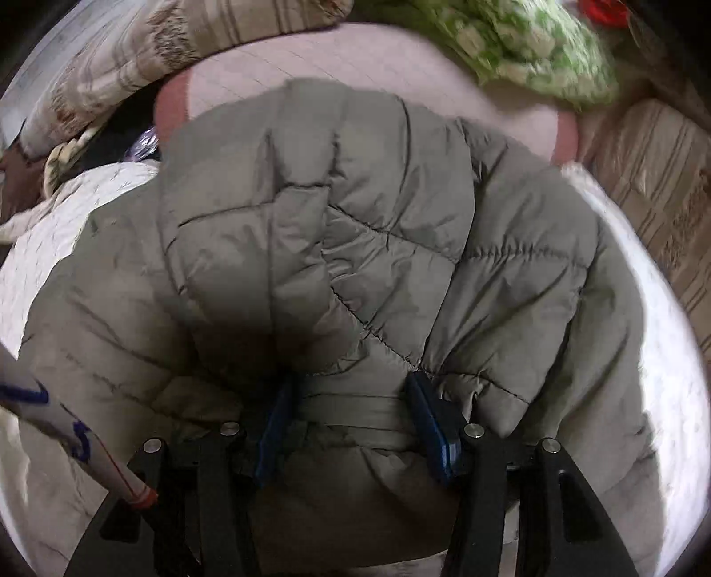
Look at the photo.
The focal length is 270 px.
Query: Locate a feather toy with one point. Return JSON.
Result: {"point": null}
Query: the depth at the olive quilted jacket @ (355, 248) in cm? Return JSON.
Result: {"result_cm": 11.2}
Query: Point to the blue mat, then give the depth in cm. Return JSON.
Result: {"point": null, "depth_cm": null}
